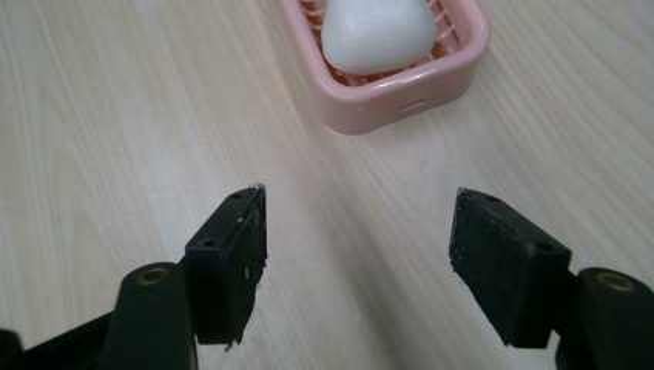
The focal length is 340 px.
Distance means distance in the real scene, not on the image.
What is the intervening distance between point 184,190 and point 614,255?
21.2 cm

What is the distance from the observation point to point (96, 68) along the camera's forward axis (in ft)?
0.667

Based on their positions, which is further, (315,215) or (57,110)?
(57,110)

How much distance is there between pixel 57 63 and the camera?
20.6cm

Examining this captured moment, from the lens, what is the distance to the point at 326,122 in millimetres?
179

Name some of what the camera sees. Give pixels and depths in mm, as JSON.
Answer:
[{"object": "dish", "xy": [401, 96], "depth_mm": 156}]

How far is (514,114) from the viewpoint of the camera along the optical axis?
0.574ft

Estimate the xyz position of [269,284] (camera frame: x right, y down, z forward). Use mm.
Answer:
(-28, 48, 162)

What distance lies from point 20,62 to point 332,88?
0.205m

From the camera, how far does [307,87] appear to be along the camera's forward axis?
187mm

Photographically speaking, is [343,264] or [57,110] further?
[57,110]

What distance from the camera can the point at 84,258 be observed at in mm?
173

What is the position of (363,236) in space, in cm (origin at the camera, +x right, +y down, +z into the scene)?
(1.8, 2.6, 16.5)

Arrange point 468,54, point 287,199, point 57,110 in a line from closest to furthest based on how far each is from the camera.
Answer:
point 468,54 → point 287,199 → point 57,110

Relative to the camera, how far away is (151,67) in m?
0.200

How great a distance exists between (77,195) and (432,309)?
0.638 feet

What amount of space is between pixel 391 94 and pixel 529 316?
11.0 centimetres

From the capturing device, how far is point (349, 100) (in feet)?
0.488
